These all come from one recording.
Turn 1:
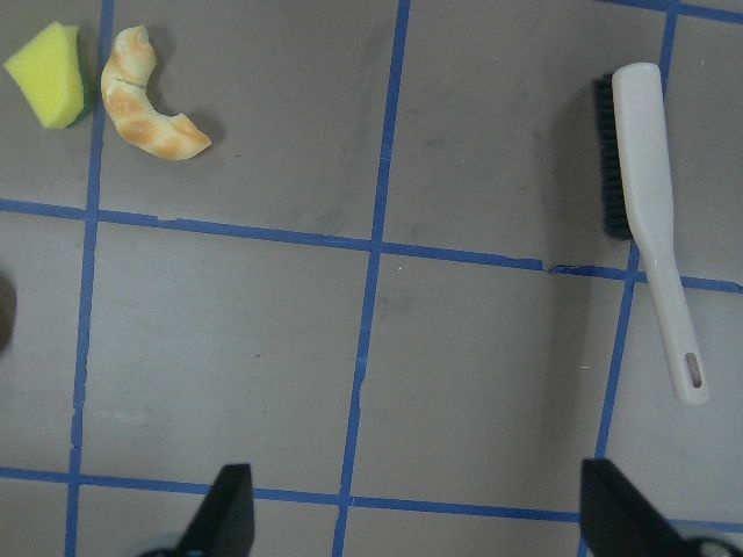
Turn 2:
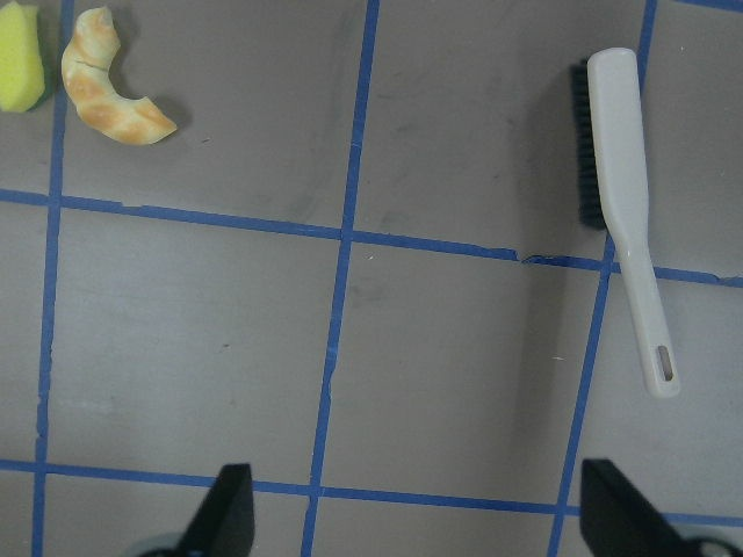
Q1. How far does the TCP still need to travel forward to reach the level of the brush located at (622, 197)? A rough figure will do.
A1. 28 centimeters

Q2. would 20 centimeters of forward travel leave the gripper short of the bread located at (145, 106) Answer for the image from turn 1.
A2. yep

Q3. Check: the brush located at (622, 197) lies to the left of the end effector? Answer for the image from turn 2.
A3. nope

